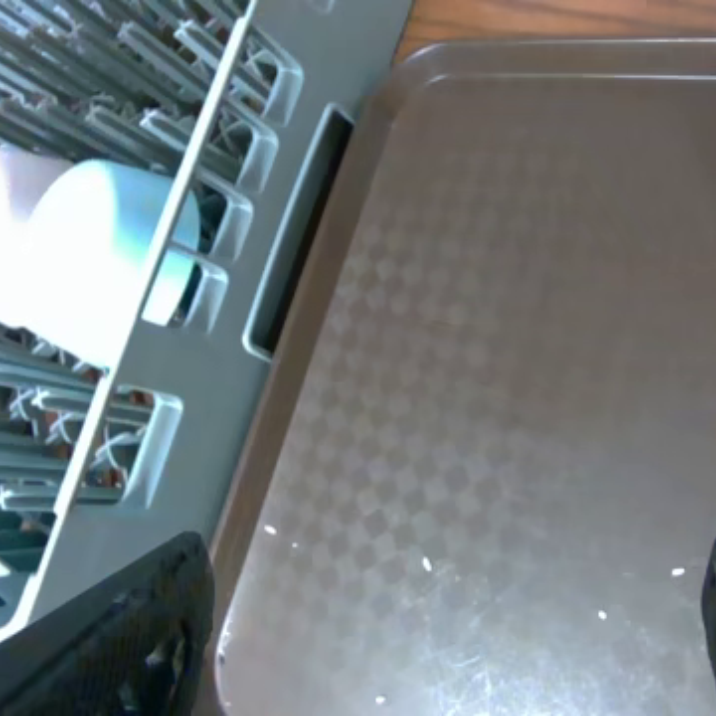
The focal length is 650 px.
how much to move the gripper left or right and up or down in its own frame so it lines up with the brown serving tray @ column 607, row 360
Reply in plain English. You'd move 71 millimeters to the right and 54 millimeters down.
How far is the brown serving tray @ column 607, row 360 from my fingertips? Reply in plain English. Roughly 216 millimeters.
